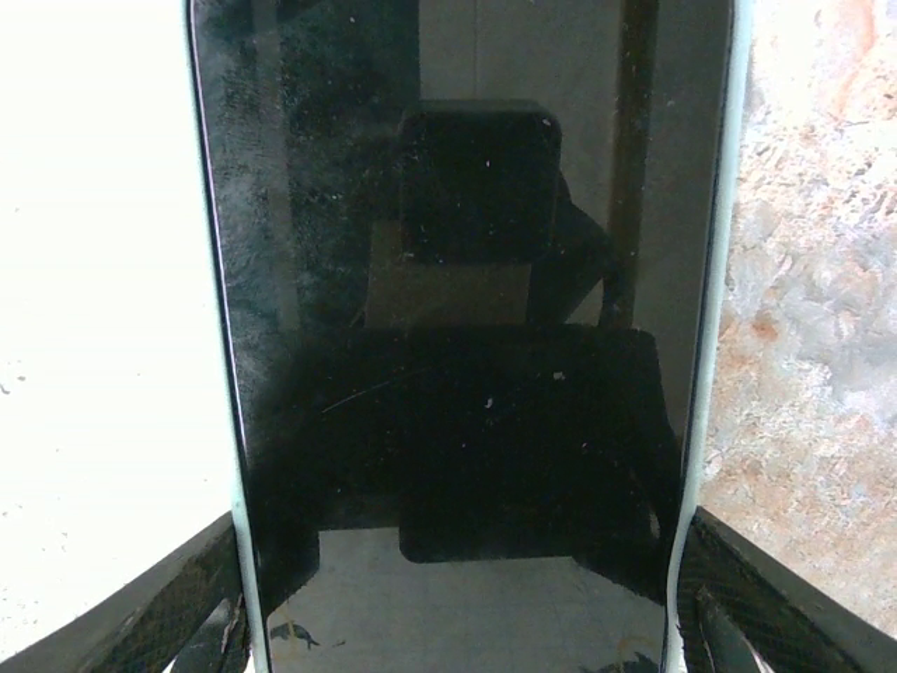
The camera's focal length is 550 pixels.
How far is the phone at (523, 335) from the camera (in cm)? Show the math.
Physical size ≈ 7.0 cm
Edges: (229, 335), (700, 335)
Apparent size = 700 − 229 = 471 px
Depth = focal length × physical size / apparent size = 550 × 7.0 / 471 = 8.2 cm
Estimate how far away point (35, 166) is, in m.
0.083
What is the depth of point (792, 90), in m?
0.083
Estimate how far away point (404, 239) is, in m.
0.077
